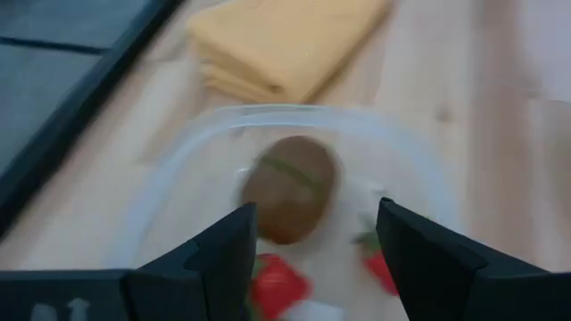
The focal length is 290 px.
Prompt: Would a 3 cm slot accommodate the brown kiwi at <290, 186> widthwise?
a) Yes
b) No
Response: b) No

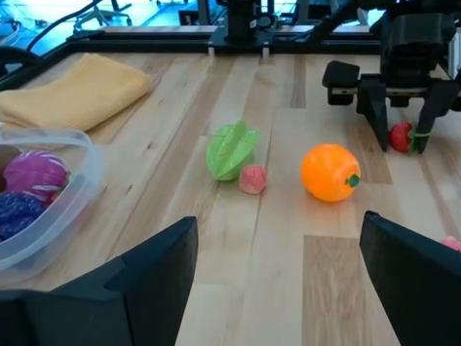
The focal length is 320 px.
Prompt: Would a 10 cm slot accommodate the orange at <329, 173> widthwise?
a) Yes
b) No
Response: a) Yes

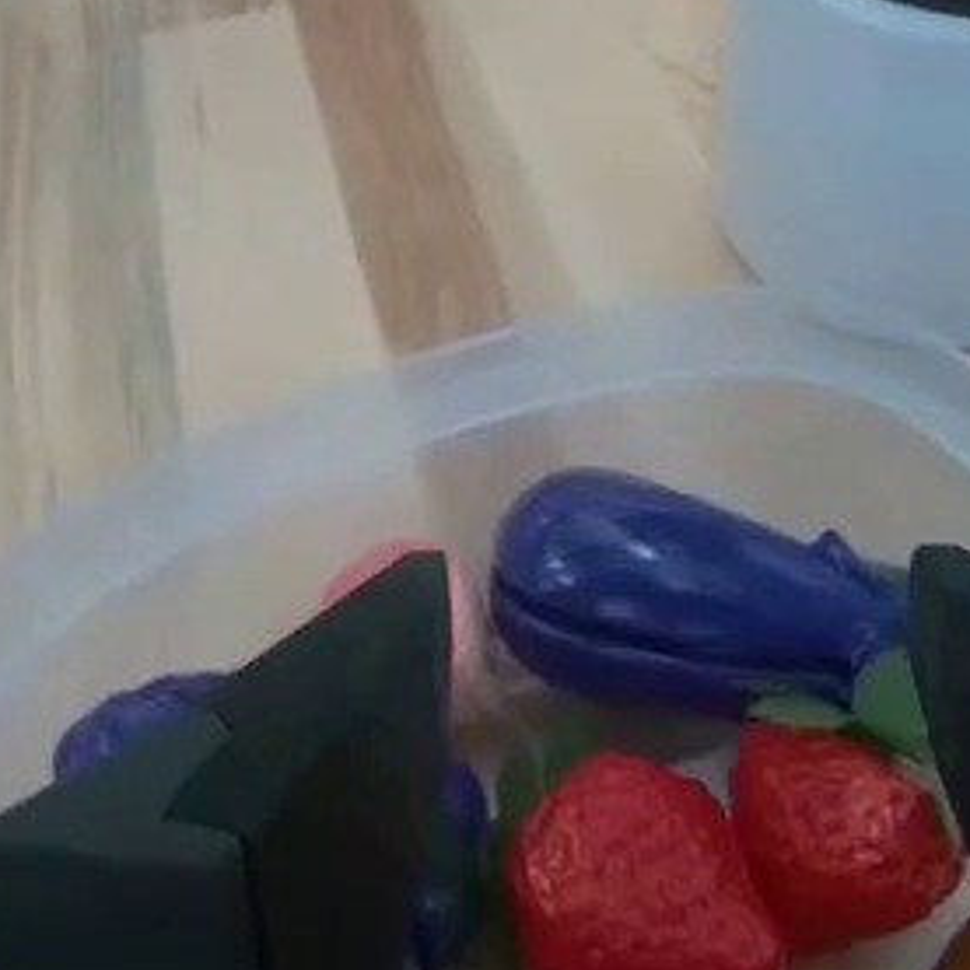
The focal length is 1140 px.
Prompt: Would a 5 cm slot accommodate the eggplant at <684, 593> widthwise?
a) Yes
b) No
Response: a) Yes

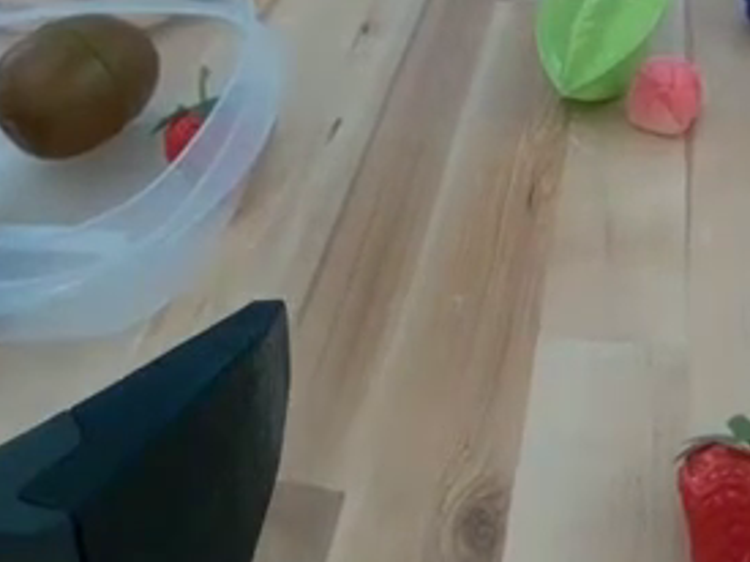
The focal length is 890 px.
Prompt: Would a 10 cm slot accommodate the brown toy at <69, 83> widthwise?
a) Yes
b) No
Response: a) Yes

